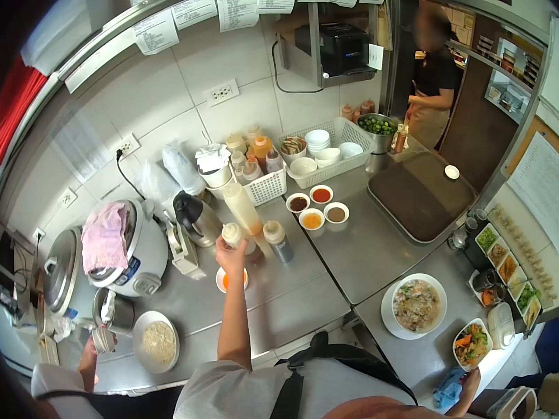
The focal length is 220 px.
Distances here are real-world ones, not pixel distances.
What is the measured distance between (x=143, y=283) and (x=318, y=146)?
2.822 ft

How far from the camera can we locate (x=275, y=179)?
30.06 inches

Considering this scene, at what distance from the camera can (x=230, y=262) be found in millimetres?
525

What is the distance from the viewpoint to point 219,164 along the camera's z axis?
768mm

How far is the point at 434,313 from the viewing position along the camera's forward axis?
0.427 metres

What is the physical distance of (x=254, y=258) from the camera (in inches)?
28.19

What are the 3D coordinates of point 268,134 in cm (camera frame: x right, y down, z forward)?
(-5.0, -31.4, 86.2)

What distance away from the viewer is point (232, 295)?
481 mm

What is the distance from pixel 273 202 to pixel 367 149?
455mm

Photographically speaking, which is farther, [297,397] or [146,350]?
[146,350]

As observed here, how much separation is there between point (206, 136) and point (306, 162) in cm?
41.4

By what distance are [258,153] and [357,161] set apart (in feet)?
1.305

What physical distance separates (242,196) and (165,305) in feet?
1.682

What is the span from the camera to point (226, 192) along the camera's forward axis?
62.5cm

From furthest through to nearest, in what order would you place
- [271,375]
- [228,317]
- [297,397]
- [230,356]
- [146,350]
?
[146,350] → [228,317] → [230,356] → [271,375] → [297,397]

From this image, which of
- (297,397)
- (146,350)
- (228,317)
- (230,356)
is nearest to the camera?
(297,397)

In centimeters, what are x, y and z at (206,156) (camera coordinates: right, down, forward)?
(-27.5, -19.7, 75.5)

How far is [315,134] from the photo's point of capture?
87.0 centimetres

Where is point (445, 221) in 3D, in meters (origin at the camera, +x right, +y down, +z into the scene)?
(0.624, 0.037, 0.637)

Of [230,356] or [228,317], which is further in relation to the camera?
[228,317]

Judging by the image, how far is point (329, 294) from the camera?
2.023 ft

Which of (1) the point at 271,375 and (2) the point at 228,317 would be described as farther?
(2) the point at 228,317

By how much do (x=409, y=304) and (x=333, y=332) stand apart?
0.907m
